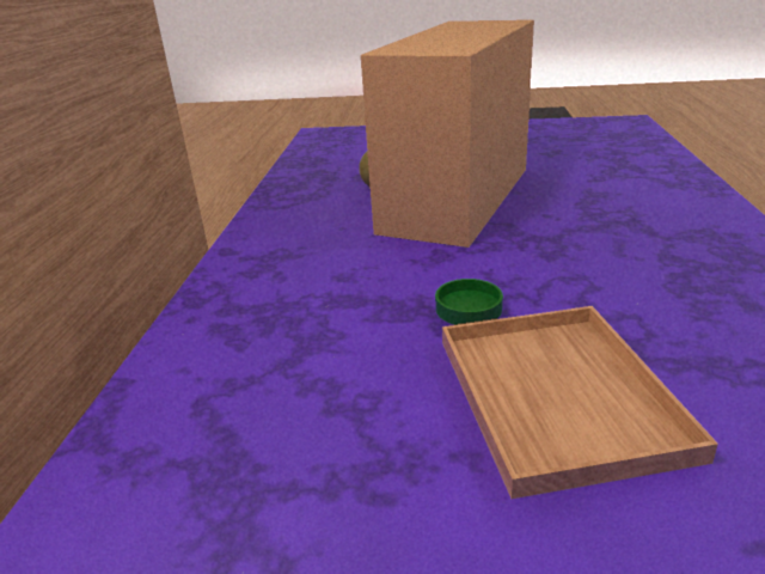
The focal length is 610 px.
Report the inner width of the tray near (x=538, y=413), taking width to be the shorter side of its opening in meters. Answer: roughly 0.119 meters
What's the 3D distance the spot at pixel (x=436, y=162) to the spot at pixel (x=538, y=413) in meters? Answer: roughly 0.293 meters
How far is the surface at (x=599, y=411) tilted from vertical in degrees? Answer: roughly 90 deg
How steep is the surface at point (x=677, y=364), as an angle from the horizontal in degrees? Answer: roughly 0 deg
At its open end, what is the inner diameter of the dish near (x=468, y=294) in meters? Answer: roughly 0.053 meters
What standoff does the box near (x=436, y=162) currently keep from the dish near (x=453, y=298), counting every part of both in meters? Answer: roughly 0.093 meters
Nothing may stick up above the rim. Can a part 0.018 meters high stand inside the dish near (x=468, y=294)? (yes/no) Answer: no
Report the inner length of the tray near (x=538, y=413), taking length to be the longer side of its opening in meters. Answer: roughly 0.155 meters
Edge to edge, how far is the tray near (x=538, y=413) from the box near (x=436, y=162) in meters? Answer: roughly 0.163 meters
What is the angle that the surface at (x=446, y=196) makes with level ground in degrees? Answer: roughly 90 deg
